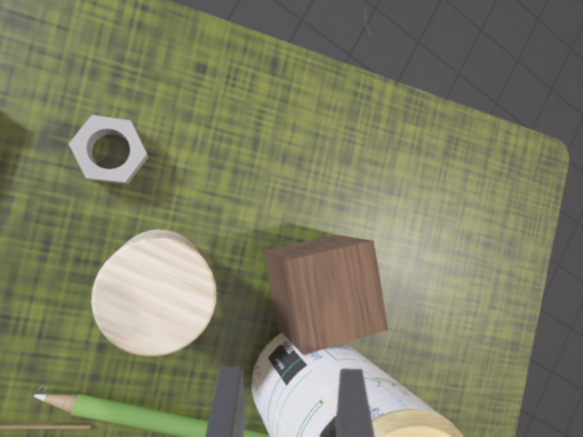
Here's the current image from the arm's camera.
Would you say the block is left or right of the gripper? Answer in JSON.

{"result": "right"}

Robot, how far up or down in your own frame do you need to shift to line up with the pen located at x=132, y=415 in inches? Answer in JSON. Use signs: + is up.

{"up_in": -4.1}

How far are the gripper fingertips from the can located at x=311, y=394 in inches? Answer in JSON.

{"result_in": 3.0}

